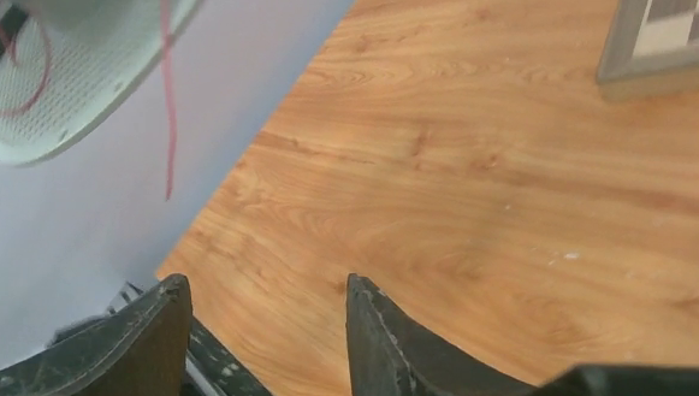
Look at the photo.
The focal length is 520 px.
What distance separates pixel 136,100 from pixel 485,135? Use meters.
0.471 m
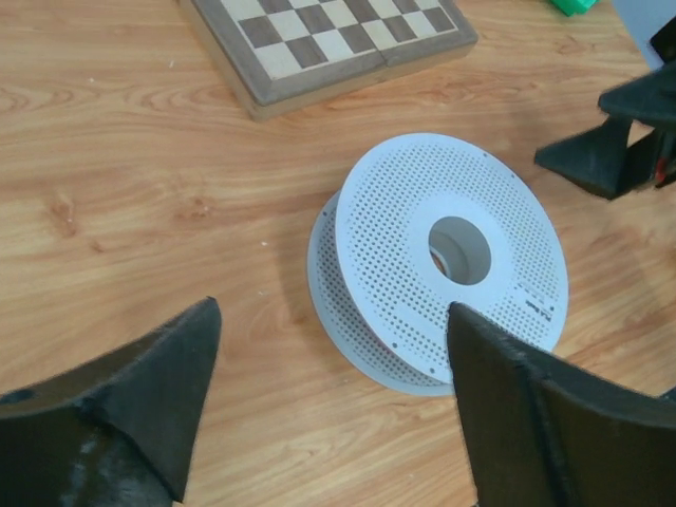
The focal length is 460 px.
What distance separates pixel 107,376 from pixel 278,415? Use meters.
0.248 m
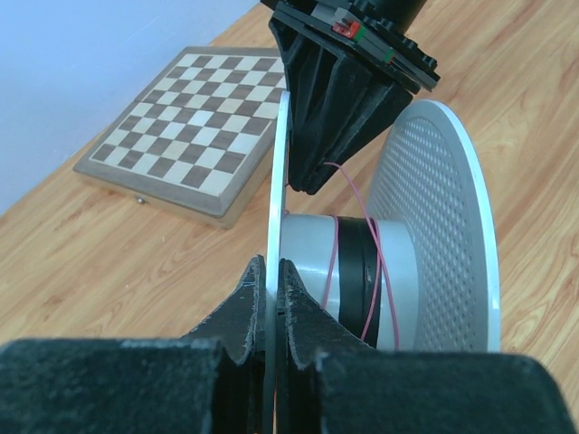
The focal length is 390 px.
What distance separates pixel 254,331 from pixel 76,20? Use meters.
0.625 m
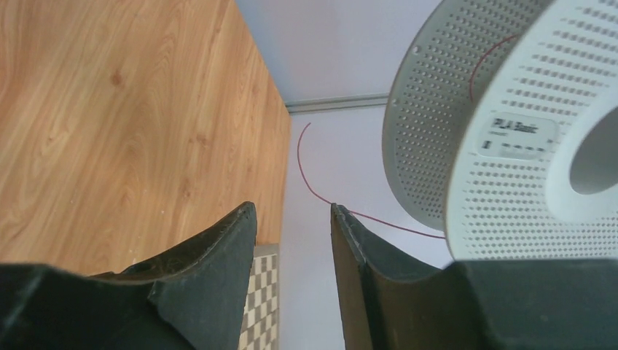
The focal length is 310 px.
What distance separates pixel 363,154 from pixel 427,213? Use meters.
0.664 m
